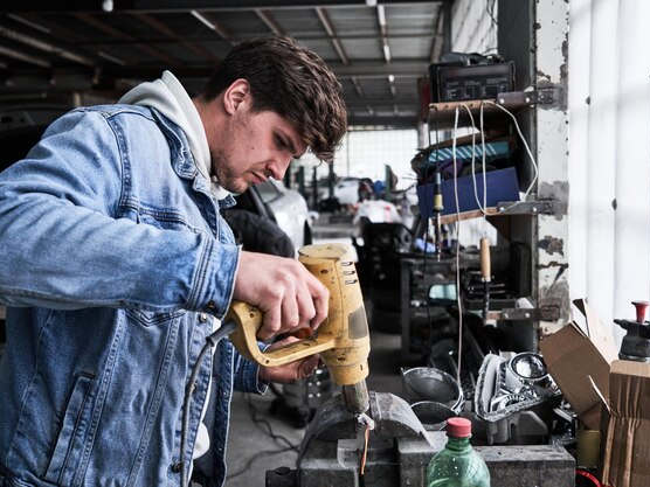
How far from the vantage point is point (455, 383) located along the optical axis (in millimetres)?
2074

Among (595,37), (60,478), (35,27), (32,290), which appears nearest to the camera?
(32,290)

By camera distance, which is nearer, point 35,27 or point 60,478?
point 60,478

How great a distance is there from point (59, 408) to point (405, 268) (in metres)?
3.66

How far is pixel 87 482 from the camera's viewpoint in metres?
1.14

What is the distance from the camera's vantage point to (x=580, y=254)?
2636 millimetres

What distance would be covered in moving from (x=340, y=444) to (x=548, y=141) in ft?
5.41

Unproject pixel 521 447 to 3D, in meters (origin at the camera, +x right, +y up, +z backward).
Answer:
(0.43, -0.45, -1.38)

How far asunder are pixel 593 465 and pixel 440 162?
1633mm

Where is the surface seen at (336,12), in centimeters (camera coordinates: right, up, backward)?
(14, 287, -773)

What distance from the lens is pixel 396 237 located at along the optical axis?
5854mm

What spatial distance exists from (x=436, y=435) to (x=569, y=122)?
174 cm

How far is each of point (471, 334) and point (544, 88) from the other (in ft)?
4.28

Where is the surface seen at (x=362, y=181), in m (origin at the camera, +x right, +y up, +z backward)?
(1.01, 1.65, -16.62)

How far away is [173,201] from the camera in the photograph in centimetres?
117

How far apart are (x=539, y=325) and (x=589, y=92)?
3.08ft

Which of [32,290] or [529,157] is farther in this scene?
[529,157]

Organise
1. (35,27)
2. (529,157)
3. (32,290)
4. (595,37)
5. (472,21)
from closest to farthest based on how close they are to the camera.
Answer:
(32,290) → (595,37) → (529,157) → (472,21) → (35,27)

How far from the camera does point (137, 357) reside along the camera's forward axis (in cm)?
113

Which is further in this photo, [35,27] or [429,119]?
[35,27]

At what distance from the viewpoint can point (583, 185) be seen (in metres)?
2.51

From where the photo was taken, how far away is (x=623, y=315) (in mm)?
2038

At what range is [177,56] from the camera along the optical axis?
10.6 meters
